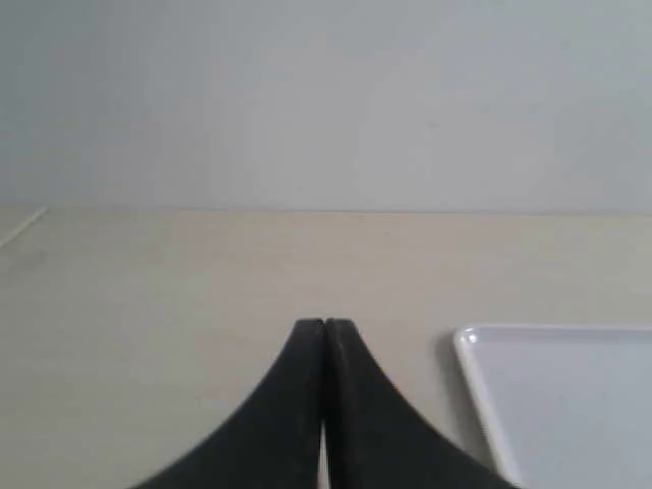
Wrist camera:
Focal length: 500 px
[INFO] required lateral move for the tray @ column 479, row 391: right
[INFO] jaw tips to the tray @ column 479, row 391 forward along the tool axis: 217 mm
